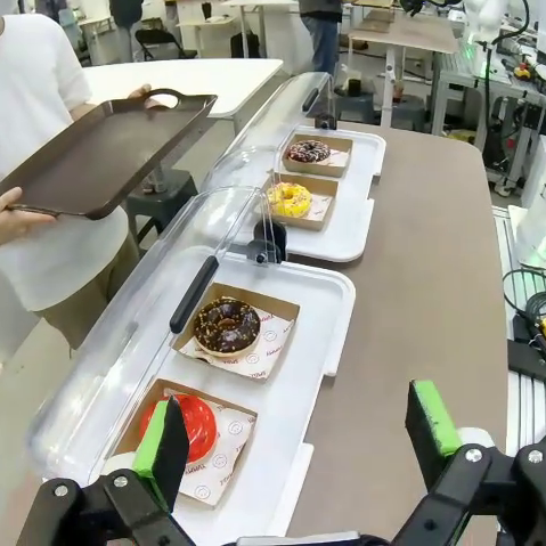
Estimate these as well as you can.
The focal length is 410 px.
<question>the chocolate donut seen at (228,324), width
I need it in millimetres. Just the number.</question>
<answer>92</answer>
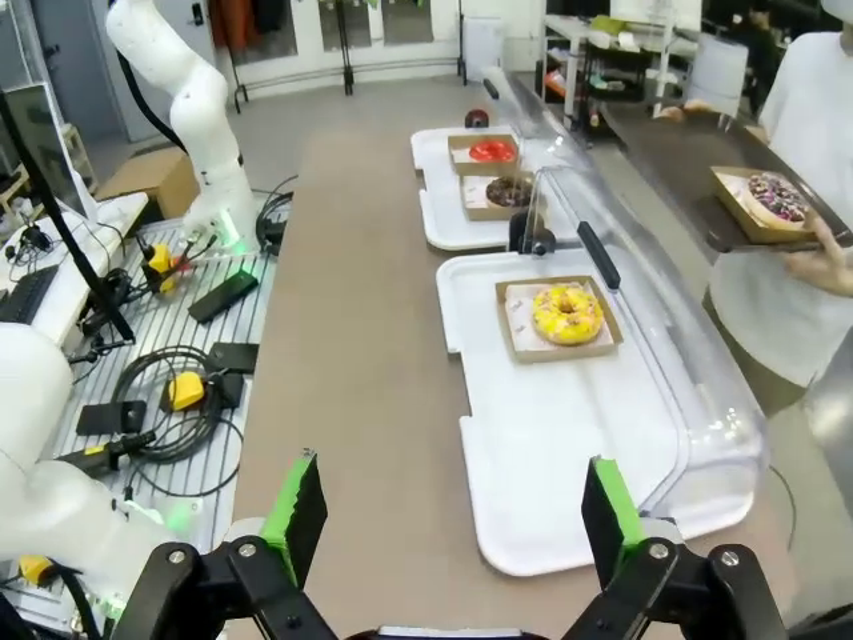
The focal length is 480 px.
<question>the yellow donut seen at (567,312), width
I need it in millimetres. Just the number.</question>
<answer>93</answer>
